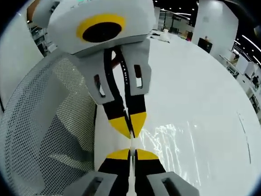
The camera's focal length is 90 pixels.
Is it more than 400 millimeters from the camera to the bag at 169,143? no
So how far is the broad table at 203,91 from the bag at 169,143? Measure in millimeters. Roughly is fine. 258 millimeters
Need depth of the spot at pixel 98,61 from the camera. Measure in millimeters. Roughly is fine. 88 millimeters
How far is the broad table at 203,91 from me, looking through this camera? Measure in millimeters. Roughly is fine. 285 millimeters
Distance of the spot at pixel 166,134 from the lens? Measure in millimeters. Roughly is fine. 183 millimeters
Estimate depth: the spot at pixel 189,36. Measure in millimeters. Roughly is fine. 2114 millimeters
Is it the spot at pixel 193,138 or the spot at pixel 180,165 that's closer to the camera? the spot at pixel 180,165
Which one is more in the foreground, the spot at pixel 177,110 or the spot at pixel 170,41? the spot at pixel 177,110
